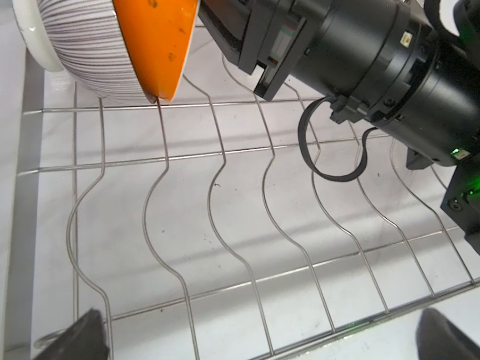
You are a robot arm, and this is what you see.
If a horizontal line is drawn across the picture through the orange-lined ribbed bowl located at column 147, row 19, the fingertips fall below it.
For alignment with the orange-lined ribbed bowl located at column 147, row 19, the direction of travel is left.
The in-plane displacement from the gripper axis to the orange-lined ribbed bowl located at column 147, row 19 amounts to 5.9 cm left and 6.9 cm up.
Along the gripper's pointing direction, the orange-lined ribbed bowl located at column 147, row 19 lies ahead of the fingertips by 11.9 cm.
